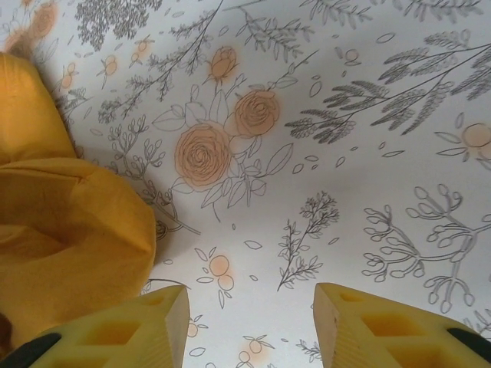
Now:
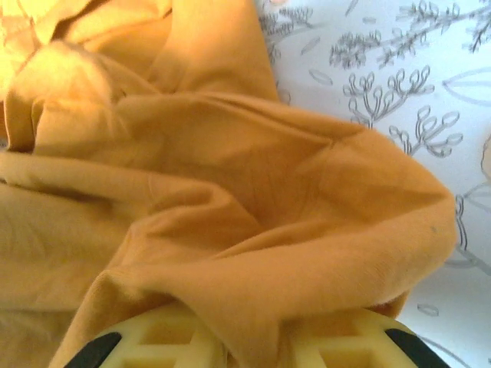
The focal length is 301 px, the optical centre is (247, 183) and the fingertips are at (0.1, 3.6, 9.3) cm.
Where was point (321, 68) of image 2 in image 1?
[95, 126]
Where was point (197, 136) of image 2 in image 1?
[11, 192]
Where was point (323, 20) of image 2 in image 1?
[91, 94]
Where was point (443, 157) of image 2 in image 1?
[159, 167]
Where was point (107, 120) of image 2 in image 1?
out of view
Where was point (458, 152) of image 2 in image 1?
[164, 162]
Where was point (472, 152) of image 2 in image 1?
[170, 160]
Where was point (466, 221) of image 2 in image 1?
[174, 202]
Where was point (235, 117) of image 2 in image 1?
[22, 176]
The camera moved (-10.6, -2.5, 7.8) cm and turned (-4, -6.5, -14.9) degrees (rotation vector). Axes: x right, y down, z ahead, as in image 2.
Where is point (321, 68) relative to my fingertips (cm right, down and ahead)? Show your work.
Match in image 1: (95, 126)
Lens distortion: small
Corrected for the turn = (95, 126) rotated by (4, 6.5, 14.9) degrees = (154, 75)
Shift in x = 154 - 321 = -167 px
Pixels from centre = 154 - 247 = -93 px
Depth = (focal length * move right - pixels from centre * move ahead) / shift = (301 * (-10.6) - (-93) * 7.8) / (-167) = (-3190.6 - (-725.4)) / (-167) = -2465.2 / (-167) = 14.8 cm
Right of the camera = (x - centre x) * depth / focal length = (321 - 247) * 14.8 / 301 = 3.6 cm
Down from the camera = (y - centre y) * depth / focal length = (68 - 183) * 14.8 / 301 = -5.7 cm
Offset = (right, down, depth) - fingertips = (3.6, -5.7, 14.8) - (0.1, 3.6, 9.3) = (3.5, -9.3, 5.5) cm
Between the fingers? no
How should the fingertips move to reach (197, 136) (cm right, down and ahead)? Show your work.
Match in image 1: (11, 192)
Lens distortion: small
Corrected for the turn = (11, 192) rotated by (4, 6.5, 14.9) degrees = (68, 119)
Shift in x = 68 - 197 = -129 px
Pixels from centre = 68 - 247 = -179 px
Depth = (focal length * move right - pixels from centre * move ahead) / shift = (301 * (-10.6) - (-179) * 7.8) / (-129) = (-3190.6 - (-1396.2)) / (-129) = -1794.4 / (-129) = 13.9 cm
Right of the camera = (x - centre x) * depth / focal length = (197 - 247) * 13.9 / 301 = -2.3 cm
Down from the camera = (y - centre y) * depth / focal length = (136 - 183) * 13.9 / 301 = -2.2 cm
Offset = (right, down, depth) - fingertips = (-2.3, -2.2, 13.9) - (0.1, 3.6, 9.3) = (-2.4, -5.8, 4.6) cm
Between the fingers? no
